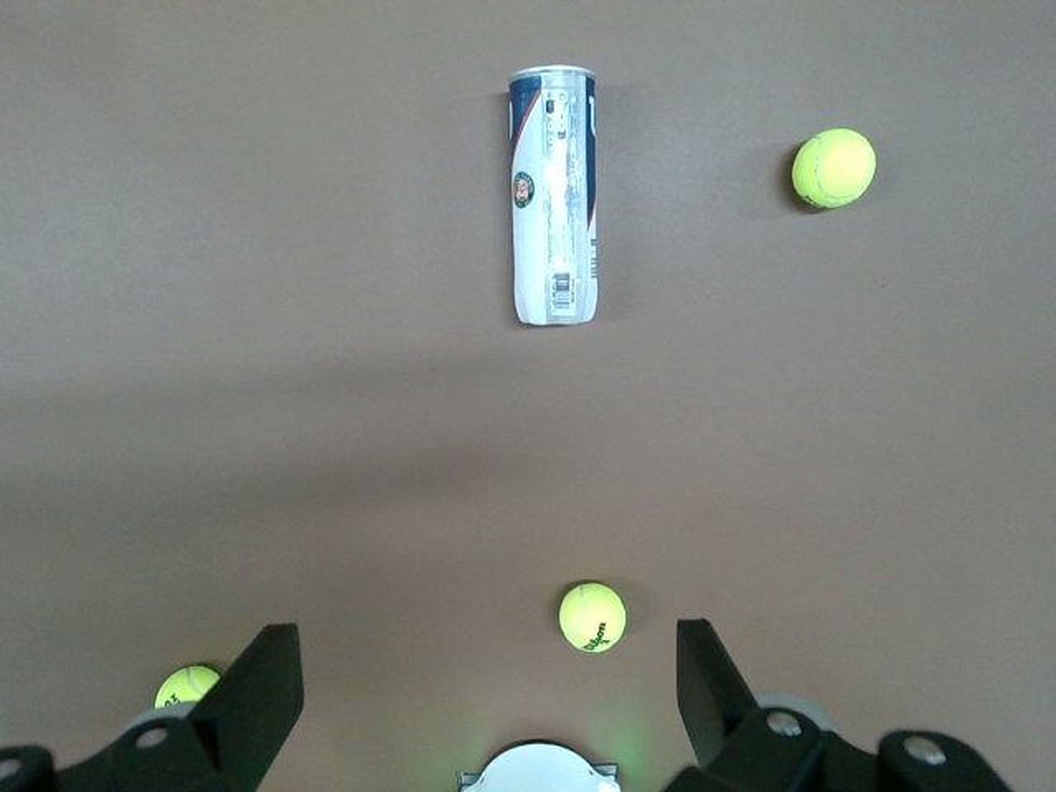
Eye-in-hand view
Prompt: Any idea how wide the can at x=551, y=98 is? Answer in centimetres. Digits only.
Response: 7.0

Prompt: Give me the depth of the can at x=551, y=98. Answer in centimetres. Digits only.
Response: 51.5

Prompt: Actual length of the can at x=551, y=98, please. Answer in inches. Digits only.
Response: 8.2

